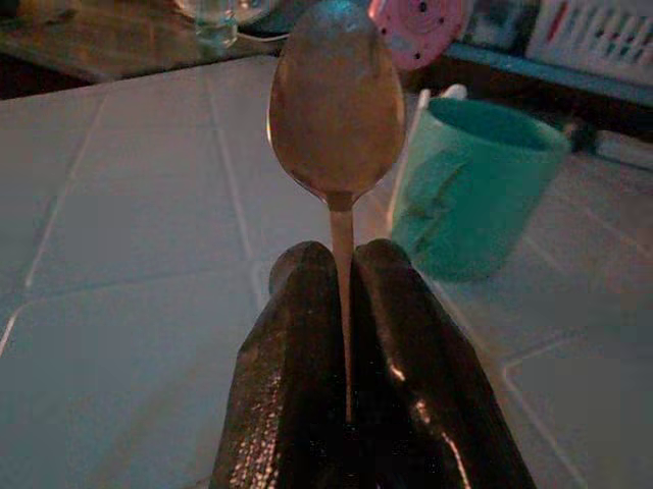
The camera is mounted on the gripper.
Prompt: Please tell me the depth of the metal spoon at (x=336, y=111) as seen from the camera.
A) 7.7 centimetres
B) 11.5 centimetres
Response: B) 11.5 centimetres

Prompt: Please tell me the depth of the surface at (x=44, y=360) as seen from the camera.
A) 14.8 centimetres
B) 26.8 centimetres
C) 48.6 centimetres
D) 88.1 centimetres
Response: A) 14.8 centimetres

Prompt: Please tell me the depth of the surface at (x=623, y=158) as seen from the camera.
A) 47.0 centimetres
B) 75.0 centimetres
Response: A) 47.0 centimetres

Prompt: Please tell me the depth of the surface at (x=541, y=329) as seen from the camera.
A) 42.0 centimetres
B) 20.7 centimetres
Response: B) 20.7 centimetres

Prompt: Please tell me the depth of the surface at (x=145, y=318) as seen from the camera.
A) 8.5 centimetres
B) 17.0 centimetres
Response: B) 17.0 centimetres

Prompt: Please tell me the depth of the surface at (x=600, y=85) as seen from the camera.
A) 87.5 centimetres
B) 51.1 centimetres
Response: B) 51.1 centimetres

